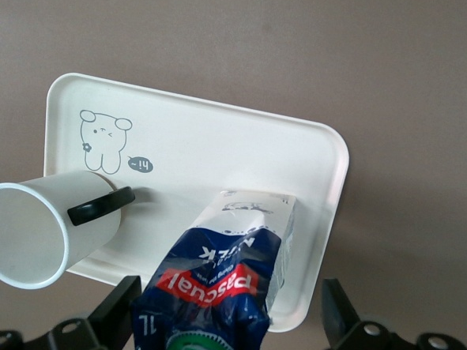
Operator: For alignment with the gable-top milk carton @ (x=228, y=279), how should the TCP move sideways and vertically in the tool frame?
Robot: Left 0.2 centimetres, up 1.3 centimetres
